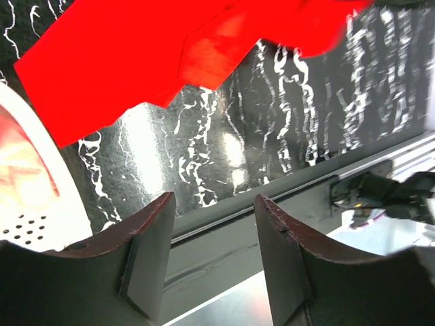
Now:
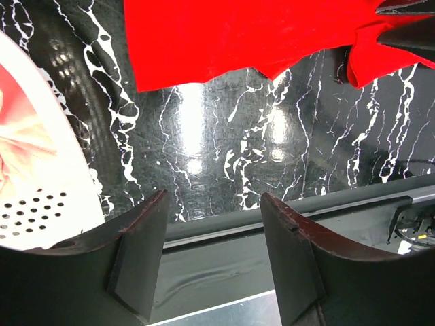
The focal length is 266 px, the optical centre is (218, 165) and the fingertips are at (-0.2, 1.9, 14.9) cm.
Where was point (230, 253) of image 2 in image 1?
[201, 250]
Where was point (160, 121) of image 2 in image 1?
[119, 141]
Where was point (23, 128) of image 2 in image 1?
[10, 155]
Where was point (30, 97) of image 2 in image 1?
[21, 124]
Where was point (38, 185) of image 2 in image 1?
[20, 211]
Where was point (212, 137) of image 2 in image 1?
[165, 148]
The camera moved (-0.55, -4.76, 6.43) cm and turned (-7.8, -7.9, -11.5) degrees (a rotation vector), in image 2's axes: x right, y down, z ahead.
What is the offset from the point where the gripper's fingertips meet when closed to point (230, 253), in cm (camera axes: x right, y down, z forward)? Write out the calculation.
Match in image 1: (201, 250)
Lens distortion: small
With the camera's turn undone = (201, 250) rotated by (7.8, 7.9, 11.5) degrees = (225, 210)
Disparity in y = 210 - 253 = -43 px
Pixels from centre = 210 - 165 = 45 px
Depth = (focal length * move down - pixels from centre * move ahead) / disparity = (266 * (-4.76) - 45 * 6.43) / (-43) = (-1266.16 - 289.35) / (-43) = -1555.51 / (-43) = 36.2 cm
Right of the camera = (x - centre x) * depth / focal length = (230 - 218) * 36.2 / 266 = 1.6 cm
Down from the camera = (y - centre y) * depth / focal length = (253 - 165) * 36.2 / 266 = 12.0 cm
Offset = (right, down, depth) - fingertips = (1.6, 12.0, 36.2) - (-0.2, 1.9, 14.9) = (1.8, 10.1, 21.3) cm
Between the fingers? no
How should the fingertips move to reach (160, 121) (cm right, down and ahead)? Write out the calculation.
Match in image 1: (119, 141)
Lens distortion: small
With the camera's turn undone = (119, 141) rotated by (7.8, 7.9, 11.5) degrees = (167, 90)
Disparity in y = 90 - 121 = -31 px
Pixels from centre = 90 - 165 = -75 px
Depth = (focal length * move down - pixels from centre * move ahead) / disparity = (266 * (-4.76) - (-75) * 6.43) / (-31) = (-1266.16 - (-482.25)) / (-31) = -783.91 / (-31) = 25.3 cm
Right of the camera = (x - centre x) * depth / focal length = (160 - 218) * 25.3 / 266 = -5.5 cm
Down from the camera = (y - centre y) * depth / focal length = (121 - 165) * 25.3 / 266 = -4.2 cm
Offset = (right, down, depth) - fingertips = (-5.5, -4.2, 25.3) - (-0.2, 1.9, 14.9) = (-5.3, -6.1, 10.4) cm
Between the fingers? no
